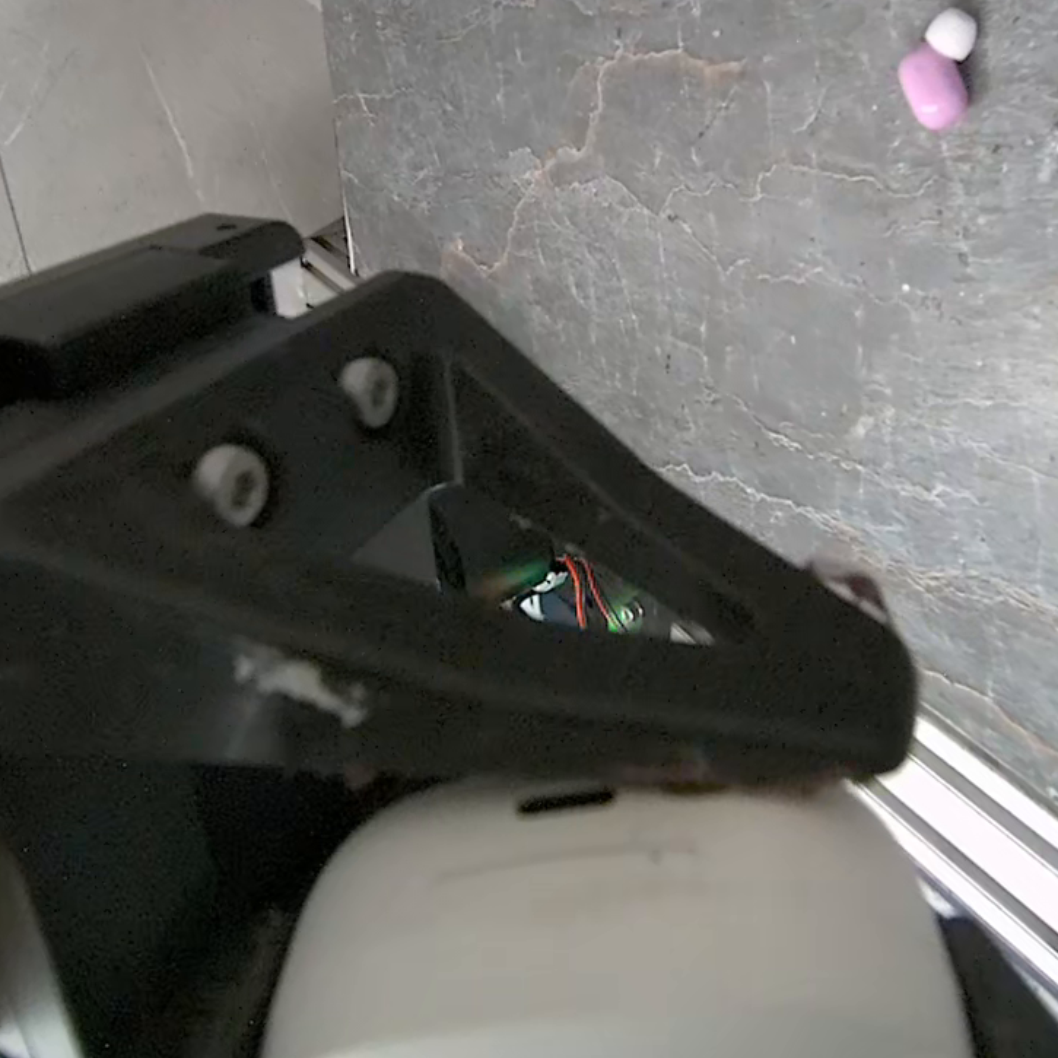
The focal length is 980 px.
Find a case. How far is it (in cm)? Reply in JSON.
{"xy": [618, 1009], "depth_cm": 6.9}
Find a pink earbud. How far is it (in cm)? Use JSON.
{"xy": [934, 75], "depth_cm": 25.6}
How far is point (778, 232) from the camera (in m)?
0.333
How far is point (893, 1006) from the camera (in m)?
0.071
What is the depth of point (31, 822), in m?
0.092
